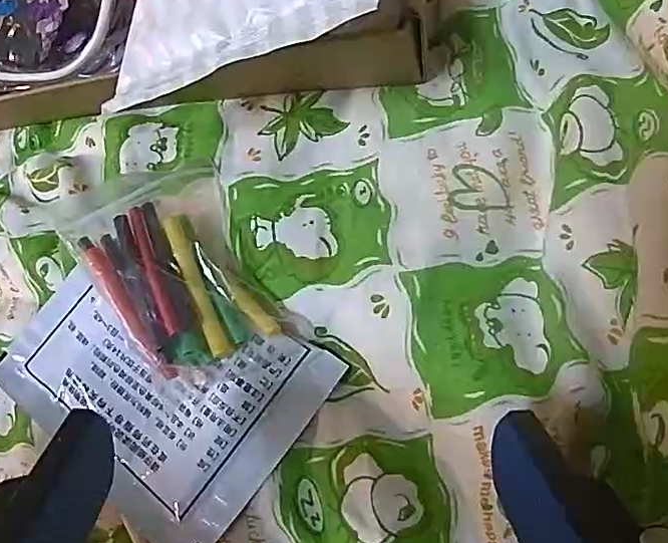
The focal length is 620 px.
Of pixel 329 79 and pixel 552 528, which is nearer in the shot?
pixel 552 528

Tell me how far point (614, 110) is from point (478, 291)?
0.194 feet

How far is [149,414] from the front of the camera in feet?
0.51

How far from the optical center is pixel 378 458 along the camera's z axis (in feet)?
0.47

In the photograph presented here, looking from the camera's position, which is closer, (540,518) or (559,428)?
(540,518)

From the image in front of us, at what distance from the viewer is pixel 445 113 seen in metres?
0.17

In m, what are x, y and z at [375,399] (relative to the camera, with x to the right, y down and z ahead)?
(0.010, 0.031, 0.148)

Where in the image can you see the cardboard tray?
(210,92)

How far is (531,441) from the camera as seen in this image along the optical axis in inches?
3.94

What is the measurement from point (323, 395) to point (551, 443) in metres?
0.07

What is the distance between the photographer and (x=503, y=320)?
0.14m

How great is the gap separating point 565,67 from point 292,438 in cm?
12.4

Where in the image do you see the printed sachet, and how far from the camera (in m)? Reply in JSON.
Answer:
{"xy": [175, 419], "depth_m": 0.155}

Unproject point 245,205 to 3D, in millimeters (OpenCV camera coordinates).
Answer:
(-25, -18, 171)

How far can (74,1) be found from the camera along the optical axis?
0.17 m

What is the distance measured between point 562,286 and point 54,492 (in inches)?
4.59

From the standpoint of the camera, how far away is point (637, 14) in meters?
0.13

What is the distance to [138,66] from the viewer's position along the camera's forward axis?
0.15 m

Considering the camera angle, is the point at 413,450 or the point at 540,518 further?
the point at 413,450
